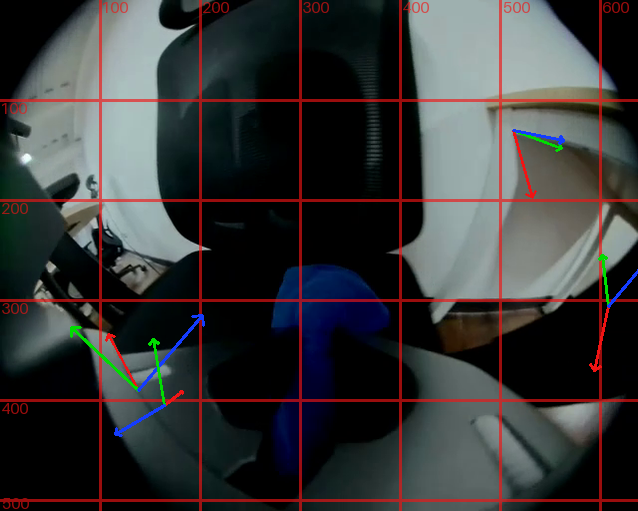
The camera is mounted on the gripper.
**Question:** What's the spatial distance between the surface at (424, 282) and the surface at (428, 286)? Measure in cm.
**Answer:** 2.4

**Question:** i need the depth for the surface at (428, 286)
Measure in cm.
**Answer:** 39.8

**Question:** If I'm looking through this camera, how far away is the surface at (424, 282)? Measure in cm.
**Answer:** 39.5

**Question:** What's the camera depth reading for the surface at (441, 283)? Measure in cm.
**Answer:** 37.5

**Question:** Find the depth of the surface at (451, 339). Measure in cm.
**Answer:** 36.2

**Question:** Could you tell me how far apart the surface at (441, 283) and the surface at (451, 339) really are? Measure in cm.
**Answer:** 20.7

